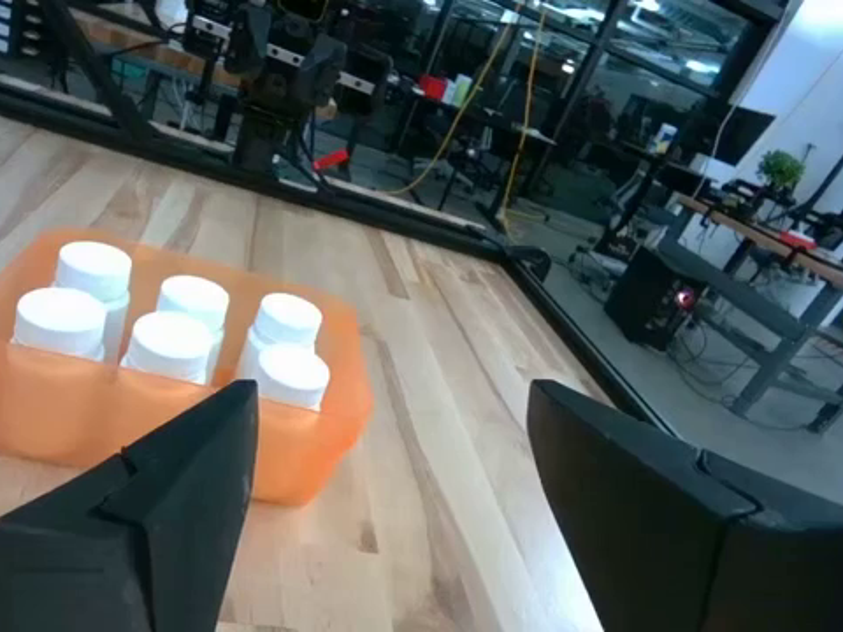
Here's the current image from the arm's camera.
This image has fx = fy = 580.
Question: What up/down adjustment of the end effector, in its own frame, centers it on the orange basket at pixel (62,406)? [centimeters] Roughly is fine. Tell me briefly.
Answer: Move 7 cm down.

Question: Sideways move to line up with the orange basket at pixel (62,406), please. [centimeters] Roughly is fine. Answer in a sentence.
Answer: Relative to the jaws, the side-to-side position of the orange basket at pixel (62,406) is 13 cm to the left.

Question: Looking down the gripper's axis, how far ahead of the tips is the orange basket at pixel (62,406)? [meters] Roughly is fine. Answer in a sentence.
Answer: Ignoring sideways offset, the orange basket at pixel (62,406) is ahead of the fingertips along the gripper's axis by 0.12 m.

